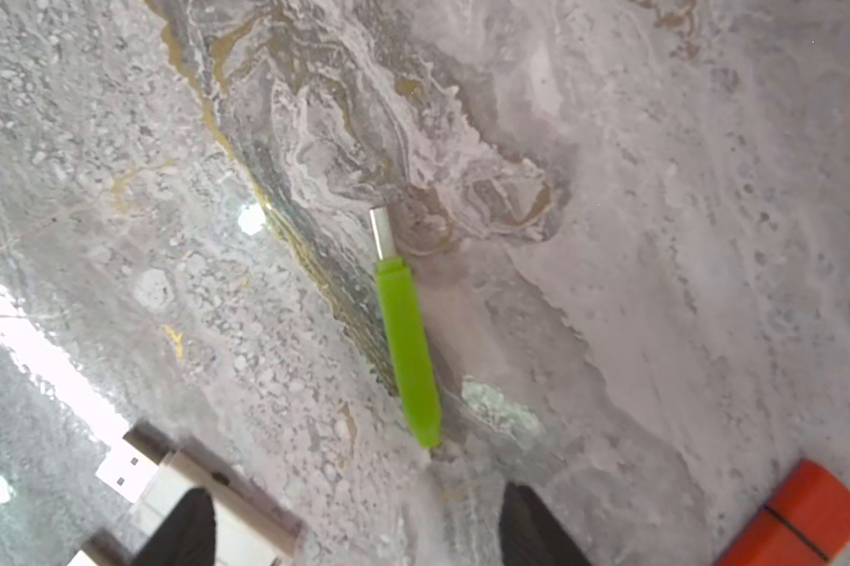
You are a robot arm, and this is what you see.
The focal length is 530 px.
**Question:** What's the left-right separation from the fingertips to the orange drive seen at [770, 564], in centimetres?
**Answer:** 10.7 cm right.

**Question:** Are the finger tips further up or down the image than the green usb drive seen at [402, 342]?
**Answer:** Down.

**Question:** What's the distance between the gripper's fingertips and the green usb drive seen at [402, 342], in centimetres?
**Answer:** 3.8 cm.

